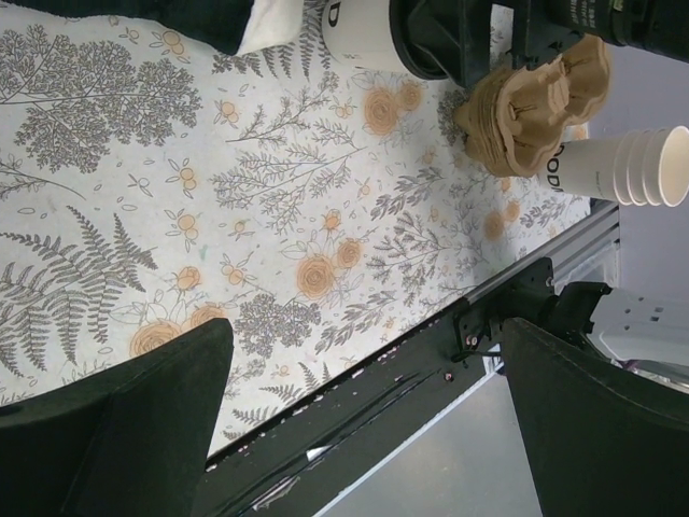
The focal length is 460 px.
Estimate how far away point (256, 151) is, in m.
0.38
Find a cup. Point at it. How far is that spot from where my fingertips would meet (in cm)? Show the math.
Where the fingertips would meet: pixel (368, 321), depth ≈ 14.9 cm
Cup: pixel (670, 158), depth ≈ 50.9 cm
Ahead = object depth − fingertip depth = 50.9 − 14.9 = 36.0 cm
Right of the fingertips ≈ 32.9 cm
Down from the fingertips ≈ -13.5 cm
Total distance = √(ahead² + right² + down²) = √(36.0² + 32.9² + (-13.5)²) = 50.6 cm
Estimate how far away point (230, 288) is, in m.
0.39
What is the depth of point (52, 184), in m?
0.30
